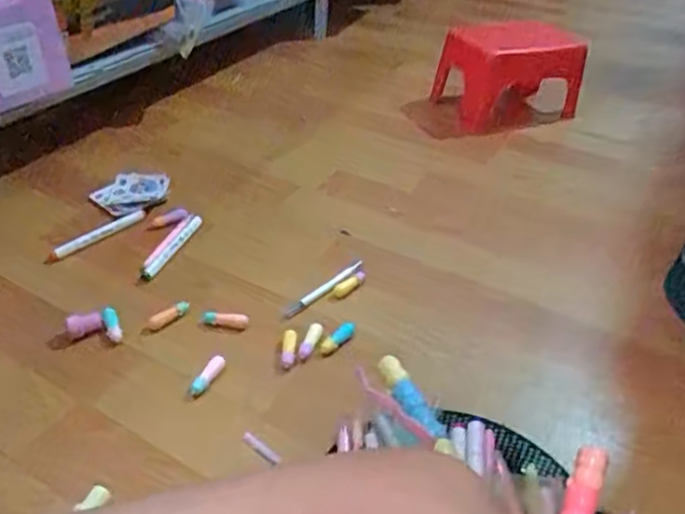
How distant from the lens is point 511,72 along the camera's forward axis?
1.193 m

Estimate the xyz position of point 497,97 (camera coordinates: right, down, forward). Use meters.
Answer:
(0.317, -0.327, 1.290)

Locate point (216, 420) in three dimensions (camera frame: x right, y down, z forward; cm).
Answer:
(-12.7, 16.4, 61.6)

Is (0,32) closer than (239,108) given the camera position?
Yes

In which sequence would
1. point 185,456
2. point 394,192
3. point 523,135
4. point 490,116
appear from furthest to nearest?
point 490,116
point 523,135
point 394,192
point 185,456

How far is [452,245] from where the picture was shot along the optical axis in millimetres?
883

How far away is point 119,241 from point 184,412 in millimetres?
301

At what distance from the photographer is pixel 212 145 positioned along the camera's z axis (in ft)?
3.455

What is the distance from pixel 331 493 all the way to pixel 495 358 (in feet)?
1.343

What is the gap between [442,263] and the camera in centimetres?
84.2

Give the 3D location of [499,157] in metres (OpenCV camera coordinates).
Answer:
(0.267, -0.171, 1.074)

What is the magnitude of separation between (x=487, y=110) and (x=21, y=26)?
919mm

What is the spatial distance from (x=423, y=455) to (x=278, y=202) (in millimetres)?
556

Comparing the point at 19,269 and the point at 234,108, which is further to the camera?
the point at 234,108

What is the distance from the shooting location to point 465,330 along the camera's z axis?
0.774m

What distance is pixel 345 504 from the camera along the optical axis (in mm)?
363

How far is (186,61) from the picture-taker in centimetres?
114.6

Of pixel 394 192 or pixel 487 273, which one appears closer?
pixel 487 273

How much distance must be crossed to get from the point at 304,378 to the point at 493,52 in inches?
30.47

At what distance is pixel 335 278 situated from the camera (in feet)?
2.545

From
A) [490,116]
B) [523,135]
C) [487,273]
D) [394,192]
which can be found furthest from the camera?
[490,116]

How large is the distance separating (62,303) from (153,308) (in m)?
0.116

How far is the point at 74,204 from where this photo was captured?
2.968 ft
